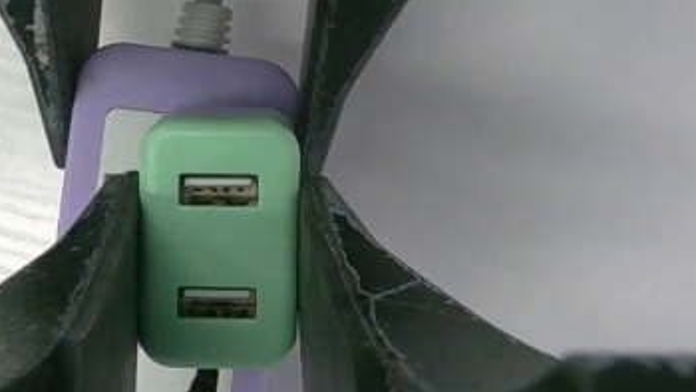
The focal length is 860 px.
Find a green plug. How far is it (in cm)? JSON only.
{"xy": [217, 160], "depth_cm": 13.5}
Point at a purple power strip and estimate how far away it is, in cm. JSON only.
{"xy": [136, 76], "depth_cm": 18.2}
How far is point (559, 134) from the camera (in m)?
0.239
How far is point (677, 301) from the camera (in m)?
0.235
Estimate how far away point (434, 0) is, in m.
0.242
